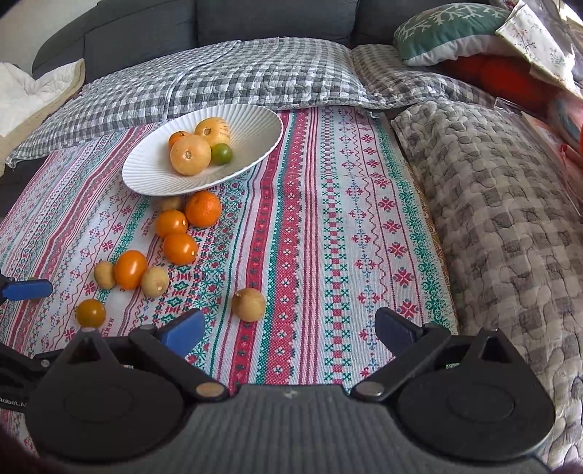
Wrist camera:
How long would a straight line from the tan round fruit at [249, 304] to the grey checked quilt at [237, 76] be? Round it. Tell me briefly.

Close to 43 centimeters.

